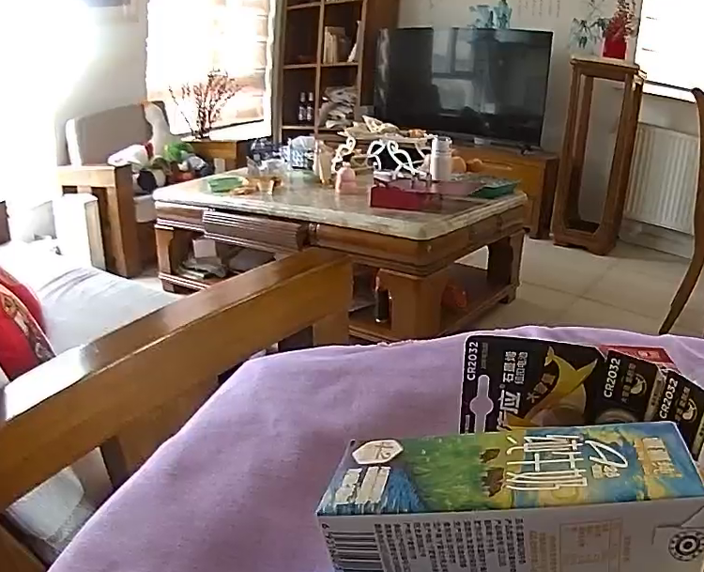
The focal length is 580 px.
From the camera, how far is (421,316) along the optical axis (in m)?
1.723

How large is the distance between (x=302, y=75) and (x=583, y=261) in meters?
2.447

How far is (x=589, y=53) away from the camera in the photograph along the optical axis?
3.090m

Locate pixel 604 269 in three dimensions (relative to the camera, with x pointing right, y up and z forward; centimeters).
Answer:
(121.6, 11.6, 264.8)

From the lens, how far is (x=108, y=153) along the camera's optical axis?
119.50 inches

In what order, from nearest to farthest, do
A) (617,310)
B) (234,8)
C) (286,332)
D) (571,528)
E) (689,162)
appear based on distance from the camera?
(571,528) → (286,332) → (617,310) → (689,162) → (234,8)

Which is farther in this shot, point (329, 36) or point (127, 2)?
point (329, 36)

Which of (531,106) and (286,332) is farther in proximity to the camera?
(531,106)

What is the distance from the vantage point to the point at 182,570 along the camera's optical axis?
192 mm

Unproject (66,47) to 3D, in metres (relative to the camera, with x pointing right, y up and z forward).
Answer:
(-1.644, 1.394, 2.768)

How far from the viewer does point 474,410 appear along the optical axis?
0.852 feet

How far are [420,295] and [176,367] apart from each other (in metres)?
1.019

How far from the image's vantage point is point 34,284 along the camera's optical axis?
172.1cm

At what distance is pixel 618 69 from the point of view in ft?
8.655

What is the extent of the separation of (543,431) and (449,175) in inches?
74.85

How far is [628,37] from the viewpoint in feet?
8.744

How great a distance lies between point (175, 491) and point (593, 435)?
0.574ft

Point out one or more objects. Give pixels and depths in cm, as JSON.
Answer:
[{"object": "milk carton", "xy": [513, 515], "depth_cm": 14.2}]
